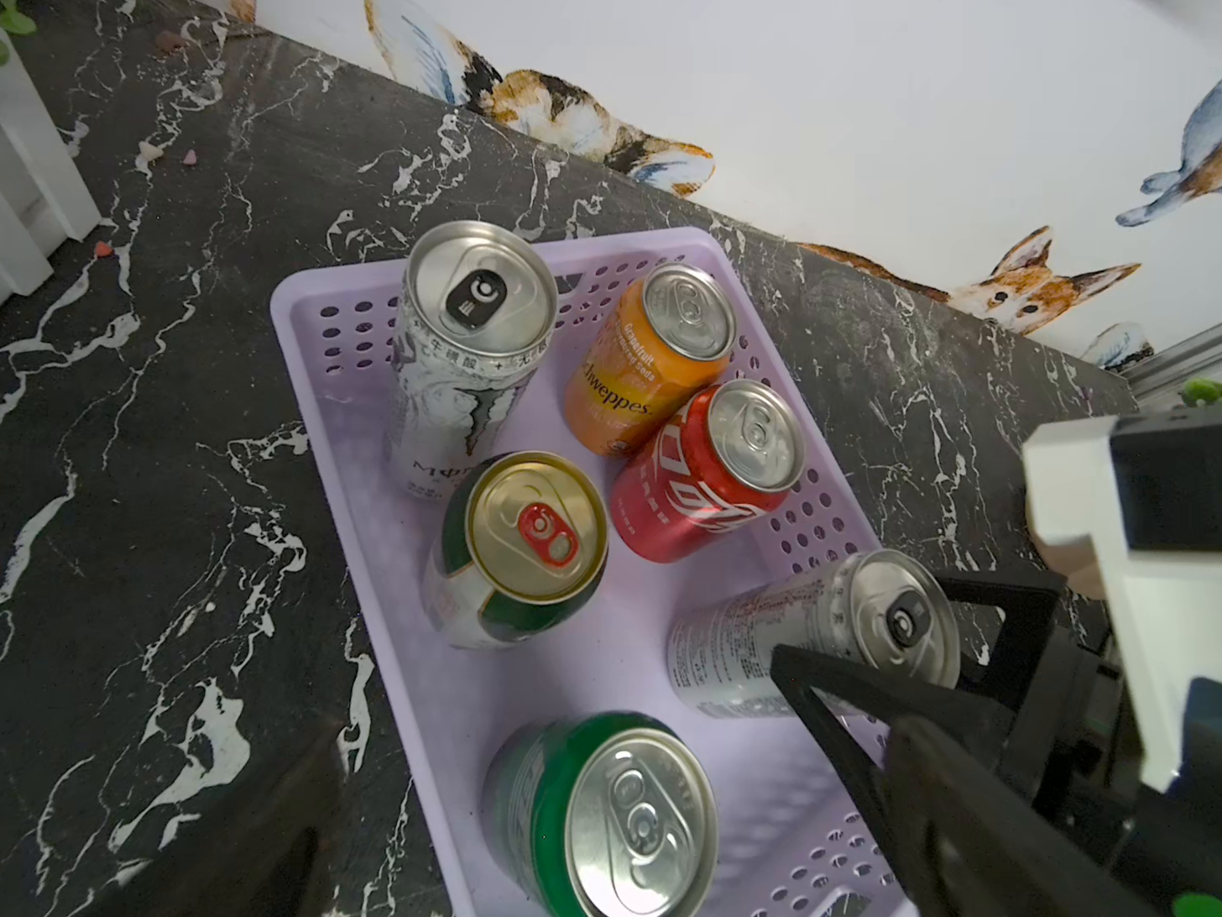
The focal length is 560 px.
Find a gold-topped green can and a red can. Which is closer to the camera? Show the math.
Gold-topped green can: pixel (522, 541), depth ≈ 20.5 cm
Red can: pixel (706, 479), depth ≈ 26.2 cm
Comparison: 20.5 < 26.2
Closer: gold-topped green can
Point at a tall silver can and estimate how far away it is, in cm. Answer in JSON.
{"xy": [759, 647], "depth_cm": 25.3}
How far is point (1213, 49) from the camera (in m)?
0.404
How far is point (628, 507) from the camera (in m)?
0.323
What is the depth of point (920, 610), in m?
0.220
